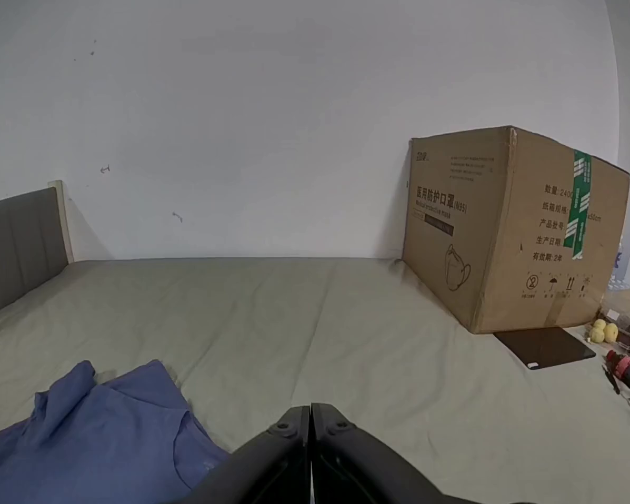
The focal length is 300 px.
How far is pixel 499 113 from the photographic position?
41.53 inches

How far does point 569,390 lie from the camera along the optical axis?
422mm

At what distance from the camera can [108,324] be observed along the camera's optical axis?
628 millimetres

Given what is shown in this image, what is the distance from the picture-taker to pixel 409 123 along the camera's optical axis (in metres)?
1.076

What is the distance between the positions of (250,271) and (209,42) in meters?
0.907

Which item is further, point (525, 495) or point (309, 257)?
point (309, 257)

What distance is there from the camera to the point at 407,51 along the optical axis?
3.215 ft

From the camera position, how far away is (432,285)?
0.916 metres

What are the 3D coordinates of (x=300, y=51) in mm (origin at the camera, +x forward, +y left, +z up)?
(974, 54, 757)

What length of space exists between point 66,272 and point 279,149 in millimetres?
1025

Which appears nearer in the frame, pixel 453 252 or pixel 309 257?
pixel 453 252

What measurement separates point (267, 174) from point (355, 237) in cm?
42.4

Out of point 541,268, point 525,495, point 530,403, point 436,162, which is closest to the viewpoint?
point 525,495

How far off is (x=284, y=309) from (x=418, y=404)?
0.420 meters

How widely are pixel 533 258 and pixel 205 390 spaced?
2.514 feet

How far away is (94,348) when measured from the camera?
0.523 meters

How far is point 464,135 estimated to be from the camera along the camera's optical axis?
0.715 metres

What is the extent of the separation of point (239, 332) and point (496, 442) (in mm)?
551

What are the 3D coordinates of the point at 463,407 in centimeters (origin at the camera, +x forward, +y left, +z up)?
(42.1, -25.5, -26.0)

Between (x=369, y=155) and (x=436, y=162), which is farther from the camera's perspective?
(x=369, y=155)

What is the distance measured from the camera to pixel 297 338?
62.6 centimetres

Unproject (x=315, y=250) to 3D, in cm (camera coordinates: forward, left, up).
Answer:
(120.5, -0.2, 0.6)

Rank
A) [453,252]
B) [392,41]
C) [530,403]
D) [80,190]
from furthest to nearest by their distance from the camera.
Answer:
[80,190]
[392,41]
[453,252]
[530,403]
